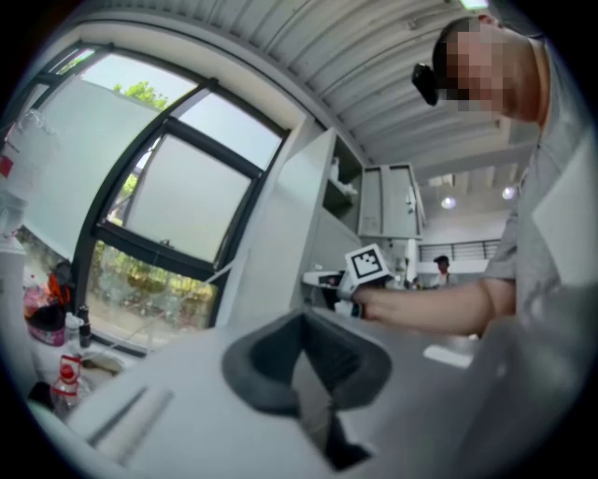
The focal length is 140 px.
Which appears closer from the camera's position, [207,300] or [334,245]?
[334,245]

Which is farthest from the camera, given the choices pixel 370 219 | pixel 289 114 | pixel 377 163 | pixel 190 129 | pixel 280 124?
pixel 377 163

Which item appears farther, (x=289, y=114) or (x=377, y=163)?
(x=377, y=163)

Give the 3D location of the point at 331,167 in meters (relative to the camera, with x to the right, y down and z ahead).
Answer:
(0.149, -0.352, 0.632)

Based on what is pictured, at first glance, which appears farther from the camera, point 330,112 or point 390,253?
point 330,112

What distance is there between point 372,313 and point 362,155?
191.0 cm

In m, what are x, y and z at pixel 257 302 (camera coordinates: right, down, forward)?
(-0.140, 0.203, 0.425)

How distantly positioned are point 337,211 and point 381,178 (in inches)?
11.18

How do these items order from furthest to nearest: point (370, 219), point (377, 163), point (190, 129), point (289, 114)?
point (377, 163) > point (289, 114) > point (190, 129) > point (370, 219)

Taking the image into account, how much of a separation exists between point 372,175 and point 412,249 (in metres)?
6.323

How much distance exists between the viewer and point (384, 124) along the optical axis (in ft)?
3.818

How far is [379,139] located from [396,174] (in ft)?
4.177

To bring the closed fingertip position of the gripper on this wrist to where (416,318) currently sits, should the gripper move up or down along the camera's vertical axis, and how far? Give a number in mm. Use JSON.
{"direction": "down", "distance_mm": 70}

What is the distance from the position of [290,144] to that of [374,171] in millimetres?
719

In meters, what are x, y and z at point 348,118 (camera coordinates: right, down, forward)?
(0.535, -1.372, 1.245)

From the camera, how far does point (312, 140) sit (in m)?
1.152

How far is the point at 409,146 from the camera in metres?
1.269

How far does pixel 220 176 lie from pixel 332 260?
40.83 inches

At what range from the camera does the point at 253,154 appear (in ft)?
3.547

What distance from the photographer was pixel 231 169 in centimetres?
99.2

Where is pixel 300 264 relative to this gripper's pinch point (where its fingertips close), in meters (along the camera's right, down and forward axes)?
(-0.008, 0.007, 0.239)

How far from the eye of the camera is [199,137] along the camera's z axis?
2.421 feet

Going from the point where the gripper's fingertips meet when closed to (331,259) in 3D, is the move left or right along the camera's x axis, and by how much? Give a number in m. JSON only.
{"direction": "right", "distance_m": 0.087}

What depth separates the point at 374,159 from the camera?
165.0 cm

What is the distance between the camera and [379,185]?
0.608 metres

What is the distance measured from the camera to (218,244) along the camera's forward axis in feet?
3.098

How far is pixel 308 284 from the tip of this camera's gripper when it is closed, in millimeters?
257
